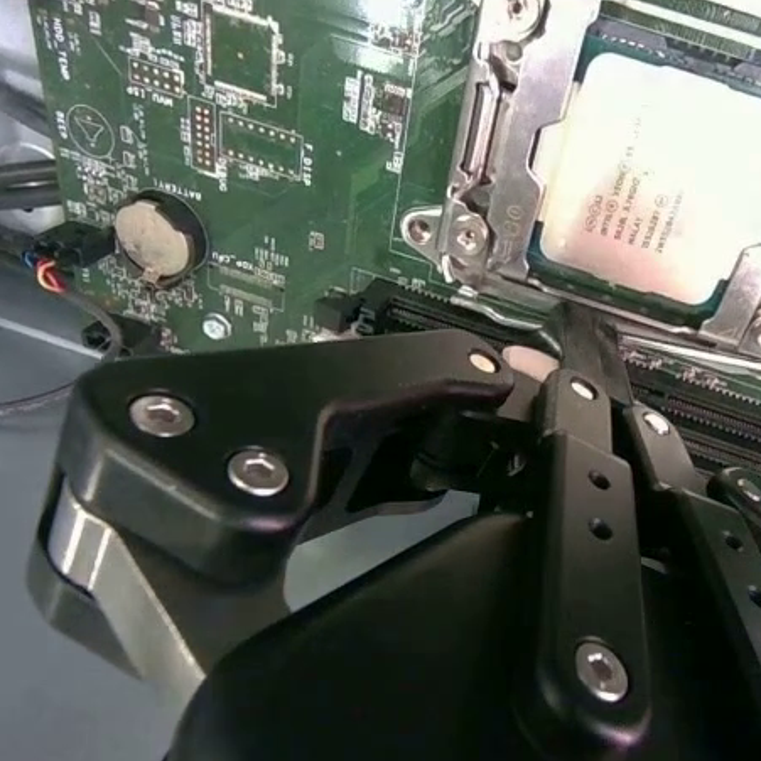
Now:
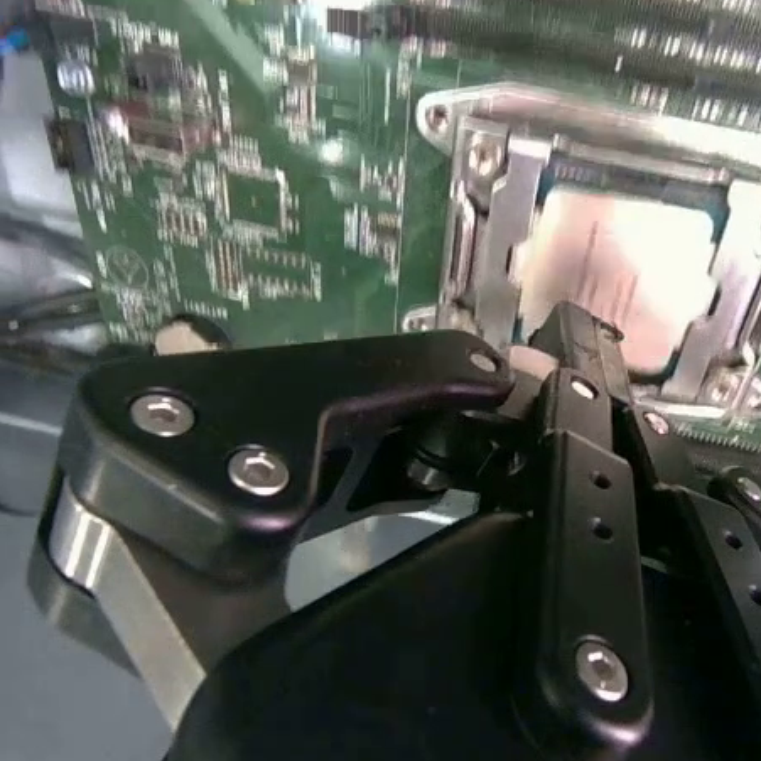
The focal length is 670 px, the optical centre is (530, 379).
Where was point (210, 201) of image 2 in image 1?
[189, 50]
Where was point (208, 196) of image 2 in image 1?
[188, 43]
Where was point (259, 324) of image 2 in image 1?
[236, 210]
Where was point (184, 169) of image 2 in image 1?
[162, 5]
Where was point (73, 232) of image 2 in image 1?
[37, 91]
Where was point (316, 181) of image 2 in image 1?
[315, 32]
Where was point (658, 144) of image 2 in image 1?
[735, 9]
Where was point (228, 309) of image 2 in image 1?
[202, 189]
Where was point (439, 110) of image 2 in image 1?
out of view
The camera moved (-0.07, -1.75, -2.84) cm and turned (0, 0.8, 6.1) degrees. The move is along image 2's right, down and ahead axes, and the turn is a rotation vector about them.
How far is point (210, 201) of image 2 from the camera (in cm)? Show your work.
In image 1: (189, 50)
Lens distortion: small
With the camera's turn undone = (189, 50) rotated by (0, -0.8, -6.1) degrees = (144, 86)
Parallax in y = 86 - 201 = -115 px
Pixels from centre = 86 - 379 = -293 px
Depth = (focal length × move down - pixels from centre × move ahead) / parallax = (670 × (-1.75) - (-293) × (-2.84)) / (-115) = (-1172.5 - 832.12) / (-115) = -2004.62 / (-115) = 17.4 cm
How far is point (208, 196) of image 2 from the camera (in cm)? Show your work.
In image 1: (188, 43)
Lens distortion: small
With the camera's turn undone = (188, 43) rotated by (0, -0.8, -6.1) degrees = (142, 79)
Parallax in y = 79 - 196 = -117 px
Pixels from centre = 79 - 379 = -300 px
Depth = (focal length × move down - pixels from centre × move ahead) / parallax = (670 × (-1.75) - (-300) × (-2.84)) / (-117) = (-1172.5 - 852) / (-117) = -2024.5 / (-117) = 17.3 cm
